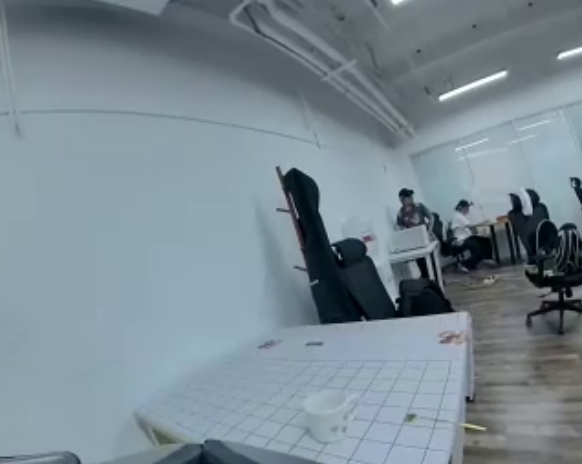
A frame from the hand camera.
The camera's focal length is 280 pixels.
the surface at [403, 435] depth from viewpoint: 479 millimeters
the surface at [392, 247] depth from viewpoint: 3681 millimeters
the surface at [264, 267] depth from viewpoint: 1706 millimeters
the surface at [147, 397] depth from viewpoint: 877 millimeters
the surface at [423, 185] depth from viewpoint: 5535 millimeters
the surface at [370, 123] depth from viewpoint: 5079 millimeters
